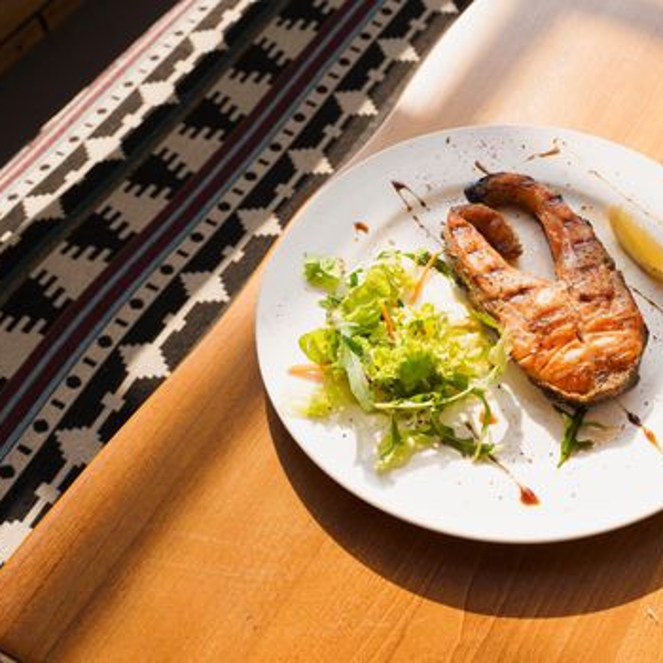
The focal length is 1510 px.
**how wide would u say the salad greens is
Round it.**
10 cm

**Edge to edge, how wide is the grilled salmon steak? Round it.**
7 cm

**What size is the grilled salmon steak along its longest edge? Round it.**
14 cm

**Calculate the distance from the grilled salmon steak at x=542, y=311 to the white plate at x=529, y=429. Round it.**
7 cm

